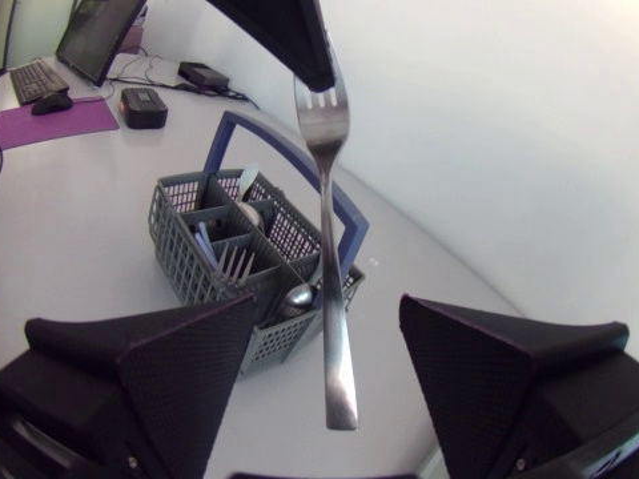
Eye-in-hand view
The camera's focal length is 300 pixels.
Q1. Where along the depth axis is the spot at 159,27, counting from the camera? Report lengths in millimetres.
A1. 1394 millimetres or so.

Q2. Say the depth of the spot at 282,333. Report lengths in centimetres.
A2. Approximately 25.9 centimetres.

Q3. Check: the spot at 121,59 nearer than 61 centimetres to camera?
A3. no

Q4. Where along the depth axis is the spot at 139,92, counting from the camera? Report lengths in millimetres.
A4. The camera is 632 millimetres from the spot at 139,92.

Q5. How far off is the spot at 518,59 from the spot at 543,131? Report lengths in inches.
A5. About 7.2 inches.

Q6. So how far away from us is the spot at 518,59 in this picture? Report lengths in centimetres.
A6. I'd say 50.1 centimetres.

